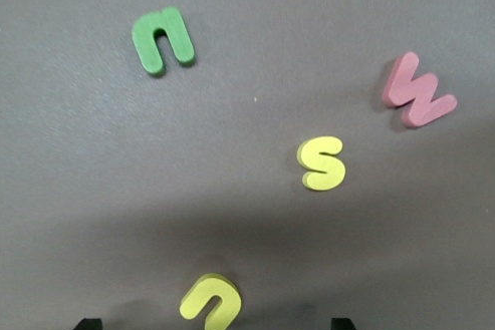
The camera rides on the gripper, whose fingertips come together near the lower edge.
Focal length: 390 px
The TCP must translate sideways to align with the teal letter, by 22 millimetres left.
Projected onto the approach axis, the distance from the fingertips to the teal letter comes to 13 millimetres.
